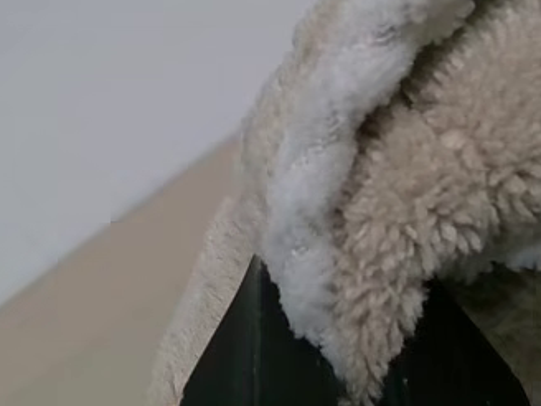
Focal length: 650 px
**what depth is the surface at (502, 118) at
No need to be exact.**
6cm

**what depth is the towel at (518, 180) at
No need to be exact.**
6cm

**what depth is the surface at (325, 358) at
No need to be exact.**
6cm

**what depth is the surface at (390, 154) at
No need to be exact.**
7cm

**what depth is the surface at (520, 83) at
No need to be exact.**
7cm

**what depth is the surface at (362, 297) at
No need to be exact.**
6cm

